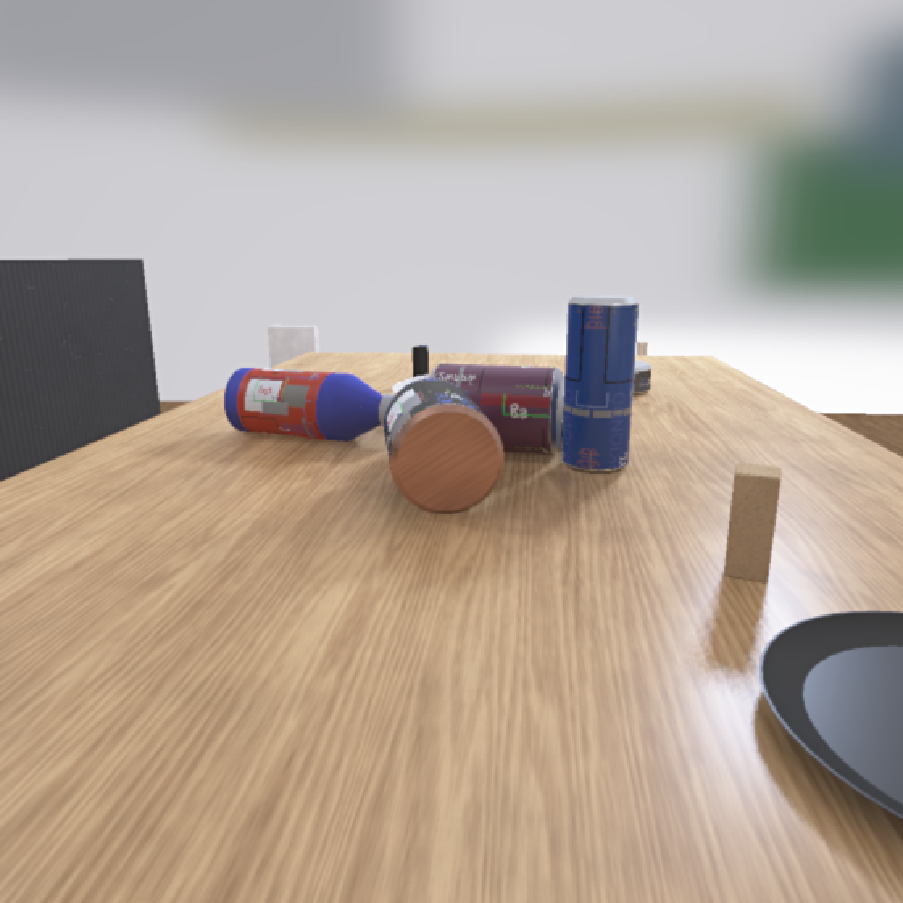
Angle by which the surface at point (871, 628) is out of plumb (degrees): 63°
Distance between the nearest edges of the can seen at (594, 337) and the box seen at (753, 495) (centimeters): 16 centimeters
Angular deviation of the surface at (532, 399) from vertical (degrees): 26°
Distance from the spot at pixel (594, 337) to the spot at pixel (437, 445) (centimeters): 16 centimeters
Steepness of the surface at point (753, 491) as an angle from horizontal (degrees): 90°
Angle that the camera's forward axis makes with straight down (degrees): 75°
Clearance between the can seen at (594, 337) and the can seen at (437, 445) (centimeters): 7 centimeters
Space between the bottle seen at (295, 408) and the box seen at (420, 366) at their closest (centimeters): 25 centimeters
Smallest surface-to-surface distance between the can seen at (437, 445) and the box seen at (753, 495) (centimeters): 14 centimeters
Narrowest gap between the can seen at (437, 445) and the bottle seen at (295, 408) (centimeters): 6 centimeters
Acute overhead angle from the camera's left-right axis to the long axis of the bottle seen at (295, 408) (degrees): 21°
